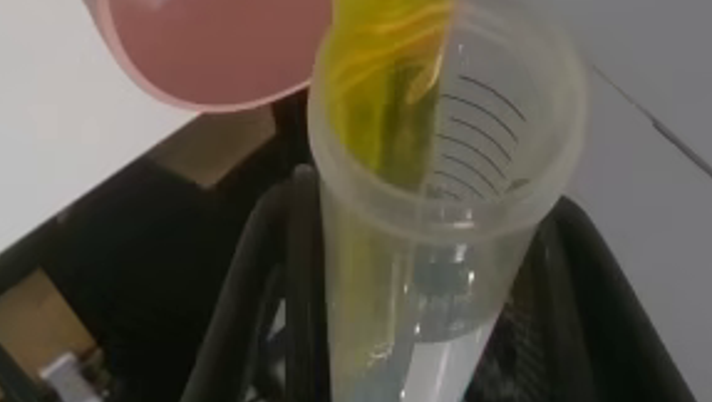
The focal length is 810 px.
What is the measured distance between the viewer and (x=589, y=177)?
49.5 centimetres

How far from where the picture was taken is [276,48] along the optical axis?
275 mm

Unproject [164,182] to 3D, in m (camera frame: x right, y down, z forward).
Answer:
(-0.242, -0.022, 1.022)

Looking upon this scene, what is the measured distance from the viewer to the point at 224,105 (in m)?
0.251

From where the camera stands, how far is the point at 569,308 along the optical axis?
99 mm

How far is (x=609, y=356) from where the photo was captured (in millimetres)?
92

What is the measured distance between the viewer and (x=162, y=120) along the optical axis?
0.370 m

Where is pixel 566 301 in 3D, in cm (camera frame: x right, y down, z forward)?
(2.6, 1.3, 10.0)

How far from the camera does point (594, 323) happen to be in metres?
0.097

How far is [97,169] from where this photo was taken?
14.37 inches

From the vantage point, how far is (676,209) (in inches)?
17.32

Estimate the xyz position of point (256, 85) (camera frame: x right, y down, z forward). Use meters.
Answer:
(-0.033, -0.037, 0.266)
